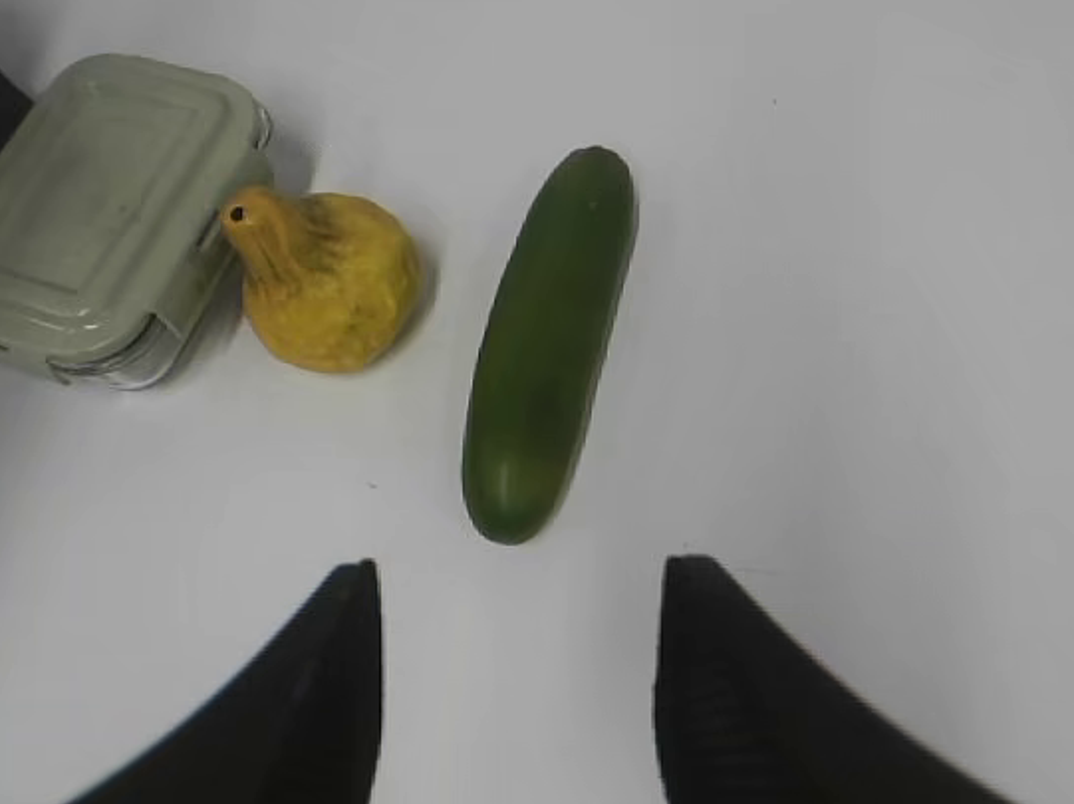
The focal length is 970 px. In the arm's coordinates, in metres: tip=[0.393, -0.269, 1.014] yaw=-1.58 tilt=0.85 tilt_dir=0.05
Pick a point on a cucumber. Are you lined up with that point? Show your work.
Cucumber: pixel (548, 340)
Spot straight below the gripper: (553, 775)
Gap right in the picture ≈ 0.004 m
Gap up in the picture ≈ 0.152 m
Picture right, in the arm's axes = (cos(yaw), sin(yaw)) = (cos(-1.58), sin(-1.58)) = (-0.009, -1.000)
Picture up, in the arm's axes = (-sin(yaw), cos(yaw)) = (1.000, -0.009)
Move = gap right * picture right + gap up * picture up = 0.004 * (-0.009, -1.000) + 0.152 * (1.000, -0.009) = (0.152, -0.005) m
Goal = tip + move = (0.393, -0.269) + (0.152, -0.005) = (0.545, -0.274) m
Distance to move = sqrt(0.152^2 + (-0.005)^2) = 0.152 m
Lined up (within 0.02 m)? 0.152 >= 0.02, so no
